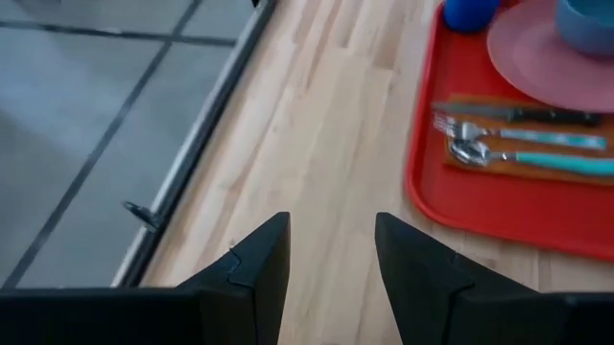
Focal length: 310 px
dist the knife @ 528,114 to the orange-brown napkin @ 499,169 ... 0.10 metres
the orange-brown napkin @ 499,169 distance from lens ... 0.41 metres
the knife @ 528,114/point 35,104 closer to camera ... The knife @ 528,114
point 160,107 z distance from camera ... 1.81 metres
